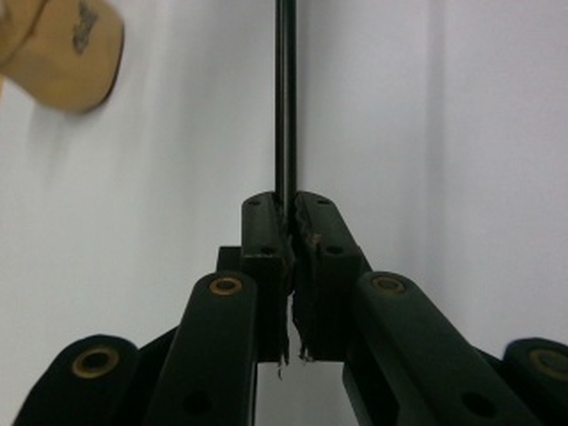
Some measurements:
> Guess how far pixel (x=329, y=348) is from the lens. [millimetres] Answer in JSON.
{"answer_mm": 83}
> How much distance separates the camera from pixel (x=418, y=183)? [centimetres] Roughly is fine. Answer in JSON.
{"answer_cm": 15}
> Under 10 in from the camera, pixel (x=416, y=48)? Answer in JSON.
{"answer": true}
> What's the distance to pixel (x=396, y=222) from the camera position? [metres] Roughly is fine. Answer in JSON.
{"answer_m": 0.15}
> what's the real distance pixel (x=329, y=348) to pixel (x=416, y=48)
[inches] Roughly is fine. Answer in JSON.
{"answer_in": 5}
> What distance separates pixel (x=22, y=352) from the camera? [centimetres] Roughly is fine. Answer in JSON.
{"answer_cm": 24}
